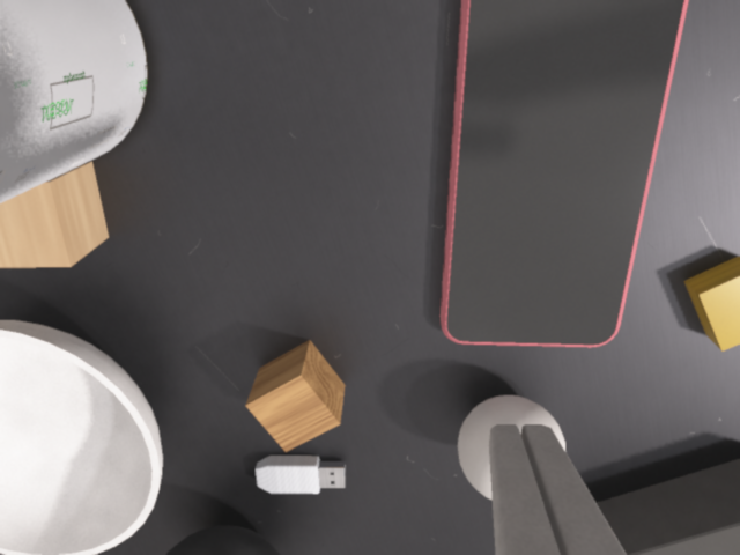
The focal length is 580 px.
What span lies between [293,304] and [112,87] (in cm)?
10.4

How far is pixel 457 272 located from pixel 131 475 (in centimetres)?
17.0

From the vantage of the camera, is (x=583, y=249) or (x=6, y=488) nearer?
(x=583, y=249)

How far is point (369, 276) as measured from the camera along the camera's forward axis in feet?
0.763

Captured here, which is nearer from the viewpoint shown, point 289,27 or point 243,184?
point 289,27

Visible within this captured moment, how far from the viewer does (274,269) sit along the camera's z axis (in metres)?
0.233

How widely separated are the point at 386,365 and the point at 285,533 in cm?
11.1

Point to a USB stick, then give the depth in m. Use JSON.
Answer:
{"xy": [300, 474], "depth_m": 0.265}

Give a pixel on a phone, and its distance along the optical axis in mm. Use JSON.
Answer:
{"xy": [552, 164], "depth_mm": 204}

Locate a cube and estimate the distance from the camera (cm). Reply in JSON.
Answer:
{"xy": [53, 222], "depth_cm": 19.5}

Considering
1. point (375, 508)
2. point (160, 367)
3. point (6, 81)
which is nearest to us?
point (6, 81)

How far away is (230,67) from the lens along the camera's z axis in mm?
202

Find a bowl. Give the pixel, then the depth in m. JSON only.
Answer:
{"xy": [71, 445], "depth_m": 0.267}

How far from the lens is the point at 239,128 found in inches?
8.28

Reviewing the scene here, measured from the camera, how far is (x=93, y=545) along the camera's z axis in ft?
0.822

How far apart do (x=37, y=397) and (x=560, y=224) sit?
0.231 metres

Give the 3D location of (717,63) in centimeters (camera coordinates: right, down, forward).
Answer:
(11.7, -7.2, 19.7)

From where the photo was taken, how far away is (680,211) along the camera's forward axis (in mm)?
218

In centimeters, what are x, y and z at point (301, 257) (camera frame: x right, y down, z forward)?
(-2.7, -0.8, 23.0)

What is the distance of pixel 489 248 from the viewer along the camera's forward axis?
0.713 feet

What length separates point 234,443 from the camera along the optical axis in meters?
0.269

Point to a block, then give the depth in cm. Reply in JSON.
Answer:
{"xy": [297, 397], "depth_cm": 22.5}
